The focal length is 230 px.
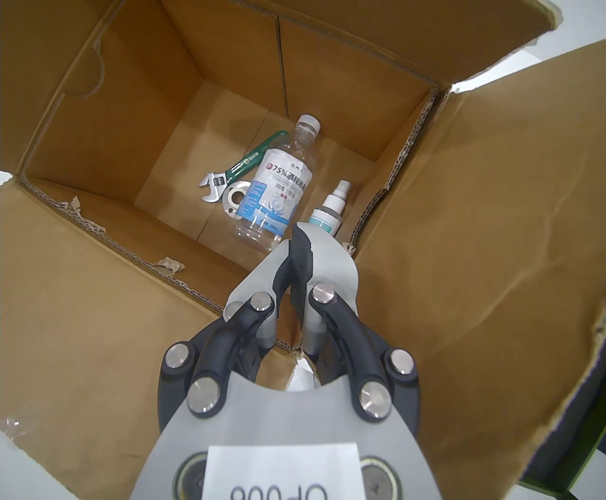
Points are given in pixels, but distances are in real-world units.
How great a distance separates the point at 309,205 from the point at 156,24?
0.239 m

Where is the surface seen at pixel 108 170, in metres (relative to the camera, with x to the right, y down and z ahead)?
(-0.198, -0.082, 0.237)

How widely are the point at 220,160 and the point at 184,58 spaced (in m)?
0.119

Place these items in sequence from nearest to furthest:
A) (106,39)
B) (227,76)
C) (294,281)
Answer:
(294,281) < (106,39) < (227,76)

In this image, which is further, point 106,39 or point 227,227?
point 227,227

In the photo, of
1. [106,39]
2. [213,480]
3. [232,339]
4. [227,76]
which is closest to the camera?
[213,480]

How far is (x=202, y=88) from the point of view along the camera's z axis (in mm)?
294

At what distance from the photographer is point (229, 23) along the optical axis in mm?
177

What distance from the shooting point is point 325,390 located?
60mm

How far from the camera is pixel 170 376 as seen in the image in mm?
67

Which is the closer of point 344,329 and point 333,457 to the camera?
point 333,457

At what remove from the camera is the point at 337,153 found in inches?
11.32

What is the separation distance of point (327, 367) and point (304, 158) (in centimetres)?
22.6

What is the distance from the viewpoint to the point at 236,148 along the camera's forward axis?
11.79 inches

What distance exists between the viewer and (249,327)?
79 millimetres

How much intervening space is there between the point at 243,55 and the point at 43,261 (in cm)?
23.9

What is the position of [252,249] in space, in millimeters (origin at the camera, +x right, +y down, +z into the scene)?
(-53, 5, 300)

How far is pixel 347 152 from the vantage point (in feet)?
0.939

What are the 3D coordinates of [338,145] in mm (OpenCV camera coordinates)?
(59, -129, 286)

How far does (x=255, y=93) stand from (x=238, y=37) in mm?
79

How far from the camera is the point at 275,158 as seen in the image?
0.817ft

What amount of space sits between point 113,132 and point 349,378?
29.4 cm

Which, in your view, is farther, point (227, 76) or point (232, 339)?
point (227, 76)
